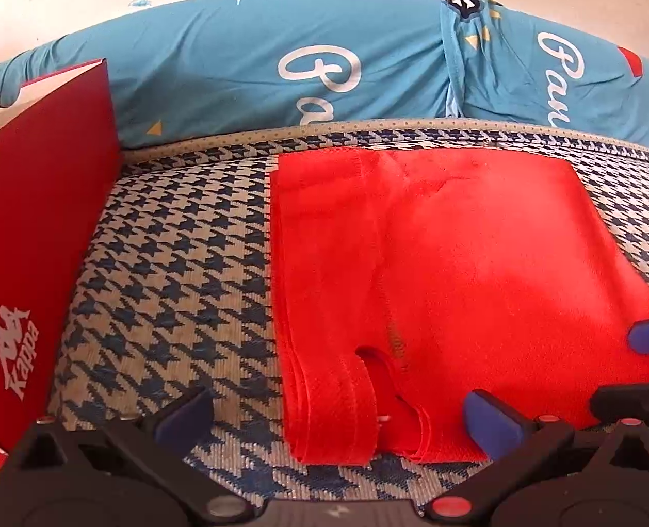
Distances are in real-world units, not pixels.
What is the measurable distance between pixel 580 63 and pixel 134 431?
0.59m

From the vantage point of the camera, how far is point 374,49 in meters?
0.36

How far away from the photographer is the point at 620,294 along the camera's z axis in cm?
18.1

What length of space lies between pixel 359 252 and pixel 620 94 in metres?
0.53

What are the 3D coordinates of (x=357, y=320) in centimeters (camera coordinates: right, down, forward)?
(1.5, 2.5, 16.9)

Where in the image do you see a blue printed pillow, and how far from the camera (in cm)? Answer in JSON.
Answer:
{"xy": [282, 63], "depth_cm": 35.9}

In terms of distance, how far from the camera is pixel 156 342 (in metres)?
0.18

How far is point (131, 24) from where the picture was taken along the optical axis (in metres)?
0.32

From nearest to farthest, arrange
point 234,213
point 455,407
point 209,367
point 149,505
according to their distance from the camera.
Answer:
point 149,505 → point 455,407 → point 209,367 → point 234,213

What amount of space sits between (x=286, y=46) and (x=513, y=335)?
1.138ft

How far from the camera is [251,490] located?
12.2 centimetres

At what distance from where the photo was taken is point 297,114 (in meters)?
0.38

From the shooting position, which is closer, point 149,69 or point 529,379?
point 529,379

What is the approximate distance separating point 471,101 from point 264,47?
23.5 cm

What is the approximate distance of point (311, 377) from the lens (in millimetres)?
127

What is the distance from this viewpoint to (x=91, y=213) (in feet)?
0.84

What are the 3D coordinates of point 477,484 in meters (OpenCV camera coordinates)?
(0.030, 0.042, 0.061)

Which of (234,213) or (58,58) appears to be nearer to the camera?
(234,213)
